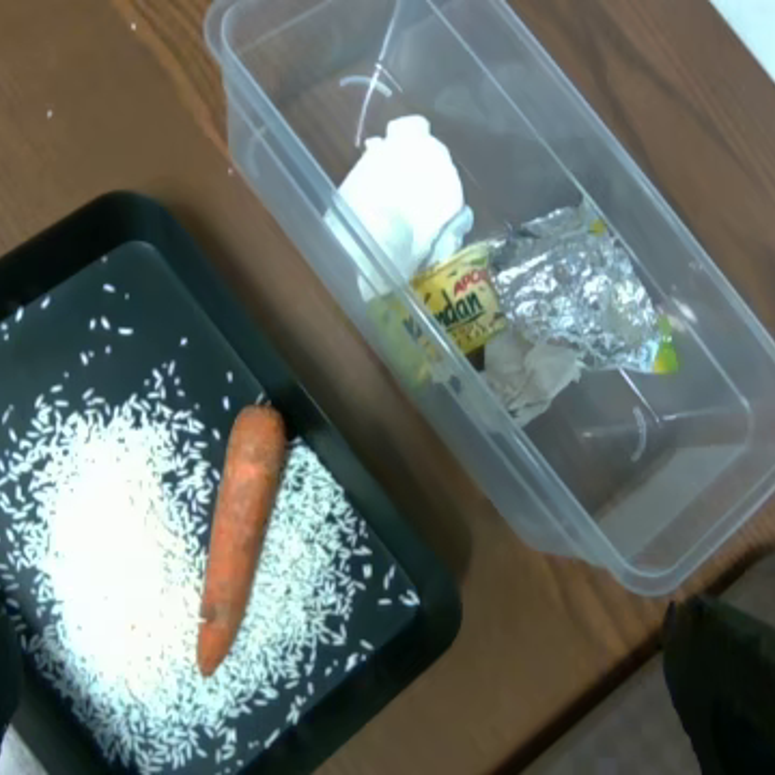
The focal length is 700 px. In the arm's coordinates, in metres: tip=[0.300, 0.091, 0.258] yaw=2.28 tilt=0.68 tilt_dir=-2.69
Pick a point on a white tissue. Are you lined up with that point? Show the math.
White tissue: pixel (401, 186)
Spot straight below the gripper: (226, 560)
Gap right in the picture ≈ 0.086 m
Gap up in the picture ≈ 0.197 m
Picture right, in the arm's axes = (cos(yaw), sin(yaw)) = (cos(2.28), sin(2.28)) = (-0.651, 0.759)
Picture up, in the arm's axes = (-sin(yaw), cos(yaw)) = (-0.759, -0.651)
Move = gap right · picture right + gap up · picture up = 0.086 · (-0.651, 0.759) + 0.197 · (-0.759, -0.651) = (-0.206, -0.063) m
New position = tip + move = (0.300, 0.091) + (-0.206, -0.063) = (0.094, 0.028) m
Length of the move = √((-0.206)² + (-0.063)²) = 0.215 m
Lined up (within 0.02 m)? 0.215 ≥ 0.02, so no
